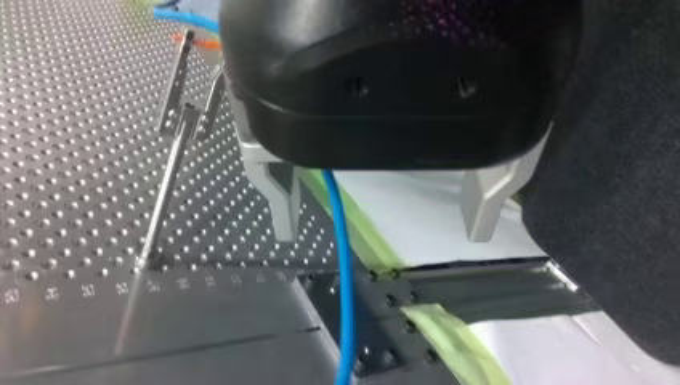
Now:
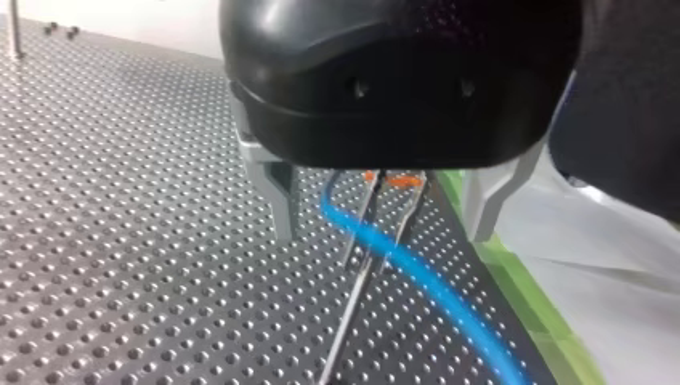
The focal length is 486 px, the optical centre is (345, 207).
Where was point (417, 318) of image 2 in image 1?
[231, 203]
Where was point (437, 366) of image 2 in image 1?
[250, 237]
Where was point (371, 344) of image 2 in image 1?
[189, 224]
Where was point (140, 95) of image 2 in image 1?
out of view
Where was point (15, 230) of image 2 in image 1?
out of view
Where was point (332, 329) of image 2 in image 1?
[148, 214]
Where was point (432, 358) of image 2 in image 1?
[246, 232]
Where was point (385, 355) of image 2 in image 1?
[203, 232]
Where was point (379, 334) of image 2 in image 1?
[196, 216]
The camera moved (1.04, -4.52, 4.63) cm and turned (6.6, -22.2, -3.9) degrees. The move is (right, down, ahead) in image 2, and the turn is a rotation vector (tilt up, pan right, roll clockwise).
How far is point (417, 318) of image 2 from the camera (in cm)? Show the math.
Match in image 1: (231, 203)
Lens distortion: small
Corrected for the turn = (231, 203) rotated by (-6.6, 22.2, 3.9) degrees = (421, 258)
Parallax in y = 258 - 318 = -60 px
Pixels from centre = 258 - 207 = 51 px
Depth = (focal length * move down - pixels from centre * move ahead) / parallax = (486 * (-4.52) - 51 * 4.63) / (-60) = (-2196.72 - 236.13) / (-60) = -2432.85 / (-60) = 40.5 cm
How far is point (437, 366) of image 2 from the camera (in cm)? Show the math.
Match in image 1: (250, 237)
Lens distortion: small
Corrected for the turn = (250, 237) rotated by (-6.6, 22.2, 3.9) degrees = (437, 294)
Parallax in y = 294 - 366 = -72 px
Pixels from centre = 294 - 207 = 87 px
Depth = (focal length * move down - pixels from centre * move ahead) / parallax = (486 * (-4.52) - 87 * 4.63) / (-72) = (-2196.72 - 402.81) / (-72) = -2599.53 / (-72) = 36.1 cm
